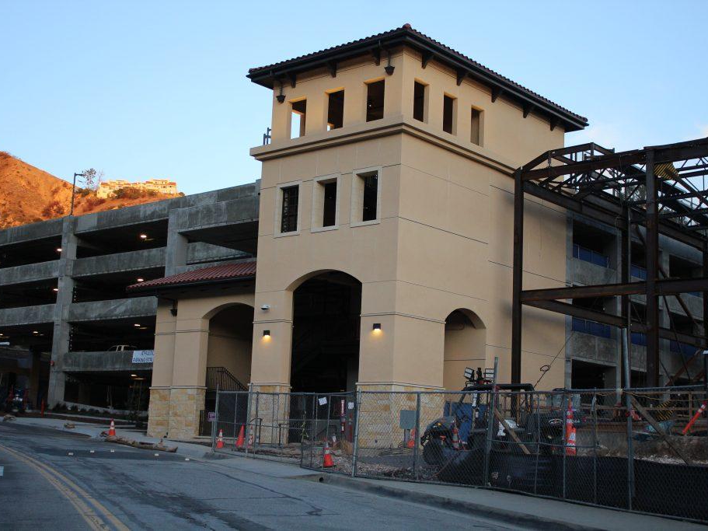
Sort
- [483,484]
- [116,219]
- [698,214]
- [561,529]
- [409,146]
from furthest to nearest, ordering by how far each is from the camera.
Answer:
[116,219]
[698,214]
[409,146]
[483,484]
[561,529]

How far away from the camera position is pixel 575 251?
126 ft

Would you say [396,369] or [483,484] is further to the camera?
[396,369]

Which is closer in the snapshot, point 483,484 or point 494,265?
point 483,484

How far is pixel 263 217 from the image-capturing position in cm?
3404

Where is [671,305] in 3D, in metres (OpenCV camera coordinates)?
(15.48, 1.93, 43.79)

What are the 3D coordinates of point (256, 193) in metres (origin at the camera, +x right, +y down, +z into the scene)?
(-4.89, -3.61, 45.12)

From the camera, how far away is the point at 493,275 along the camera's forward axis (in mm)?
33223

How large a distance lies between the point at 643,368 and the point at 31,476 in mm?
30789

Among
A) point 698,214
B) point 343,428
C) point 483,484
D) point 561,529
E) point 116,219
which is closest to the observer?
point 561,529

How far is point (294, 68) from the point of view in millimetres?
33372

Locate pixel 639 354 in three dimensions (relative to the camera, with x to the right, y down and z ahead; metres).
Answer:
(13.13, 4.10, 41.29)

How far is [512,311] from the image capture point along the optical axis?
33.3 m

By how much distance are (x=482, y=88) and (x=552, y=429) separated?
17.8 meters

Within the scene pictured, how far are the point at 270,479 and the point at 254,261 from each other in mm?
19551

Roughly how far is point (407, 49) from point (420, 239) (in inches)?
257

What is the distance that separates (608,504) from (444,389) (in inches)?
631

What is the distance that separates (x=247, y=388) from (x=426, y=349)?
11.7 m

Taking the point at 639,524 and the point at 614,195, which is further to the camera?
the point at 614,195

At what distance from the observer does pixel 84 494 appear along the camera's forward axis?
1516 centimetres

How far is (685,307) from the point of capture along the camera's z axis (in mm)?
37218

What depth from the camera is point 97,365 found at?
177ft

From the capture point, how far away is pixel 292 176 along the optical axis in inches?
1318
